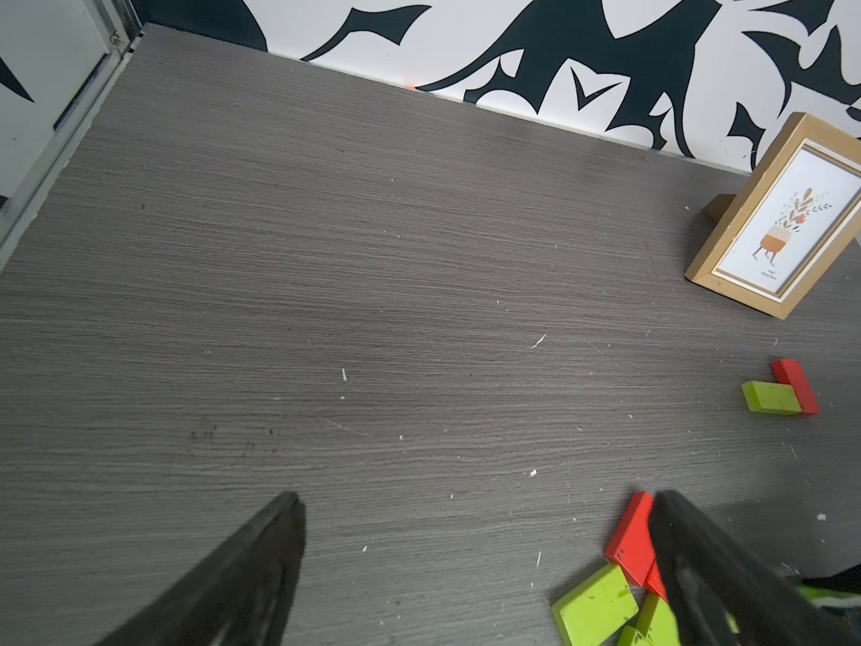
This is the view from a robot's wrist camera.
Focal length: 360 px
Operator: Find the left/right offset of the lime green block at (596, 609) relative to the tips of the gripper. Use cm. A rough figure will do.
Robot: 9 cm to the right
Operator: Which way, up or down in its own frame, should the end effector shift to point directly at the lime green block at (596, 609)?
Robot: down
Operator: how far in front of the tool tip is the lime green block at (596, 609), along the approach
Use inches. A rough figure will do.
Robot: roughly 3 in
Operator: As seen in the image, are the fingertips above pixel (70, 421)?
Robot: no
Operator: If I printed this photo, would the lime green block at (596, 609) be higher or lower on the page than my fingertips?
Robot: lower
